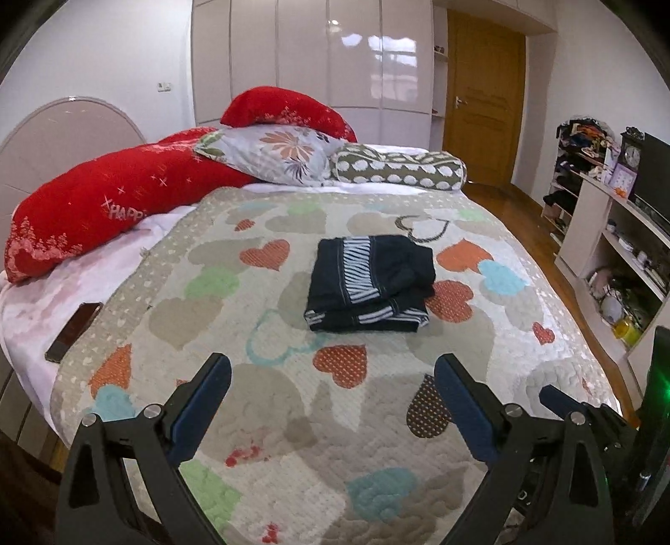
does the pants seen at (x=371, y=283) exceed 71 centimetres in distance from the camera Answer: no
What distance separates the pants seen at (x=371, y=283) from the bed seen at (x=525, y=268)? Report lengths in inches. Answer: 12.6
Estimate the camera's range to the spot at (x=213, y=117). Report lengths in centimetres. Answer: 184.5
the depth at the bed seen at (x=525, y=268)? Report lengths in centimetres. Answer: 38.3
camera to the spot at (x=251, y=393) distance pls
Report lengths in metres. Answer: 0.230
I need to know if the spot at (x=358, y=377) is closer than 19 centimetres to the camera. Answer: no
